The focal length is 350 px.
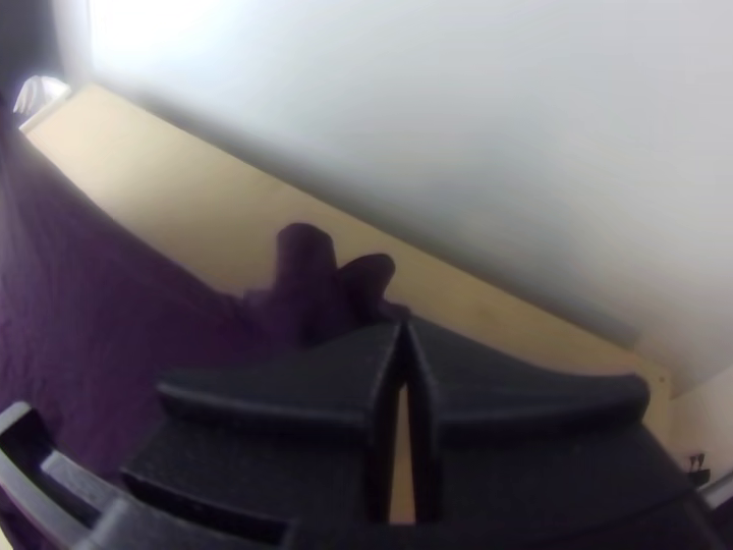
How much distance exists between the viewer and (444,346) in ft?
0.23

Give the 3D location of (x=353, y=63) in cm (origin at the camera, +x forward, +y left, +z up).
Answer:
(37.3, 2.2, 25.6)

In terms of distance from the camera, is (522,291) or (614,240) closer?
(614,240)

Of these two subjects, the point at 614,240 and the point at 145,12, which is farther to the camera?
the point at 145,12

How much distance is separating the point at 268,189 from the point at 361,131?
0.15m

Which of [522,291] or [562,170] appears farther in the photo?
[522,291]

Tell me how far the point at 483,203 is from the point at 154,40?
0.70m

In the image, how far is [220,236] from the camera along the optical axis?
1.225 ft

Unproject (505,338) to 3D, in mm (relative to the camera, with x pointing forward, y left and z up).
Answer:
(354, -148, -72)

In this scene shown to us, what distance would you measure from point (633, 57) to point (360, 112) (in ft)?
1.11

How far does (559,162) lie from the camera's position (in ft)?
1.13

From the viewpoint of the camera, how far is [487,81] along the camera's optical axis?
1.039ft

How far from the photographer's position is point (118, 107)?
1.571 feet

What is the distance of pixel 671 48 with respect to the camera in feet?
0.59

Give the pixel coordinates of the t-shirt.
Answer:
(121, 305)

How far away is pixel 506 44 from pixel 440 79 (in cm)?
8.9

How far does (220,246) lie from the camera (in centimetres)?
36.7

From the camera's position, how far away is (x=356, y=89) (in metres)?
0.40
